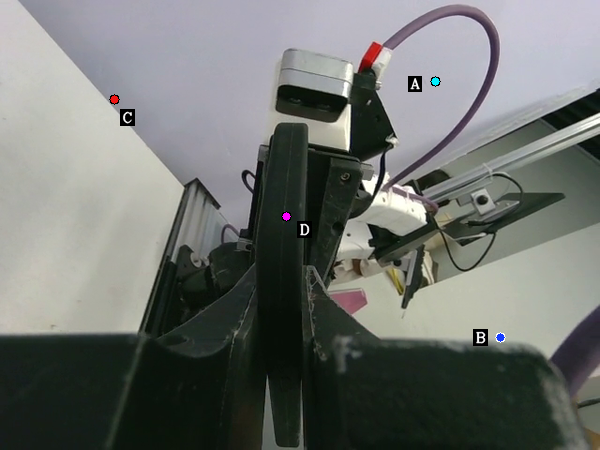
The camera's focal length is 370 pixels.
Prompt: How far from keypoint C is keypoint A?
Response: They're about 65 centimeters apart.

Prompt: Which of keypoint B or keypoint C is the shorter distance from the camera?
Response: Pretty sure it's keypoint C.

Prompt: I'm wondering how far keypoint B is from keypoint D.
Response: I get 245 centimeters.

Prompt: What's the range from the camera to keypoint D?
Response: 10 centimeters or so.

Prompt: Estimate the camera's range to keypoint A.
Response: That's 77 centimeters.

